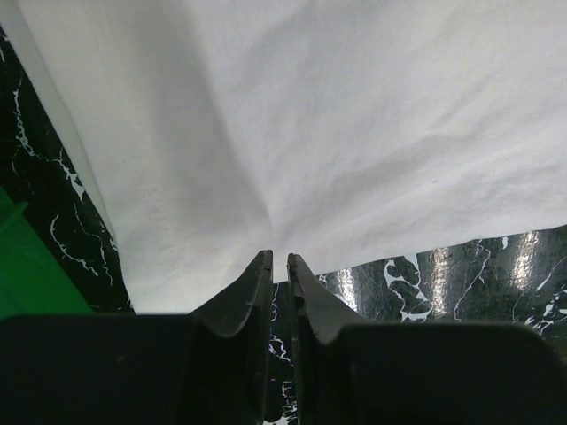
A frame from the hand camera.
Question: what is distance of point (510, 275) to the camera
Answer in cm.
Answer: Close to 25.3 centimeters.

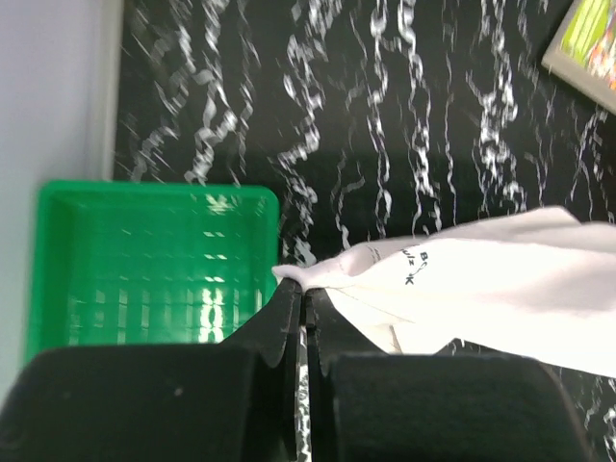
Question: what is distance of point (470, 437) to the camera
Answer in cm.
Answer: Close to 3.0 centimeters.

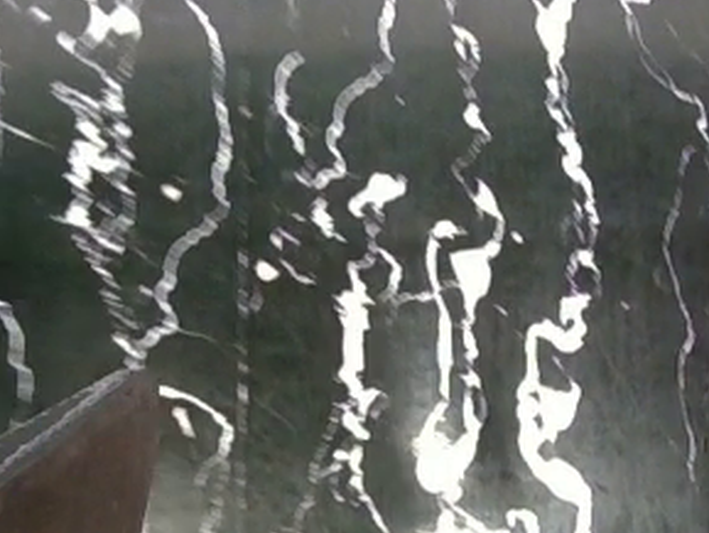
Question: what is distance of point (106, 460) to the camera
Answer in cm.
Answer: Close to 13.1 centimeters.

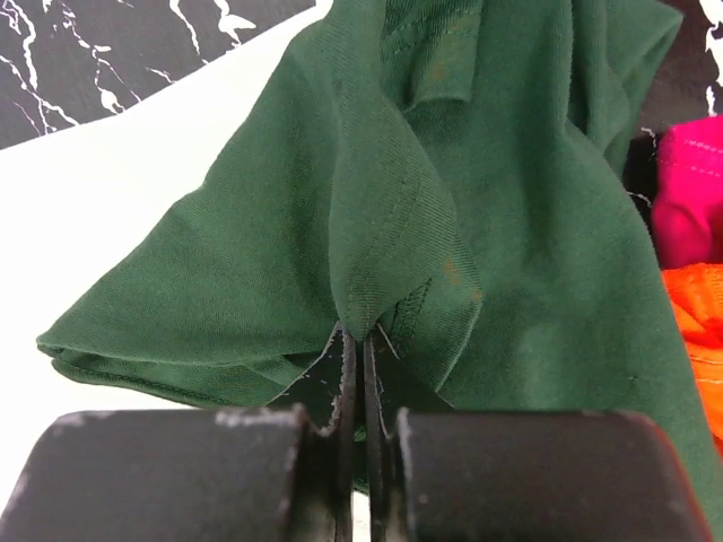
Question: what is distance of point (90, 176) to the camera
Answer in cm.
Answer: Close to 17.4 centimeters.

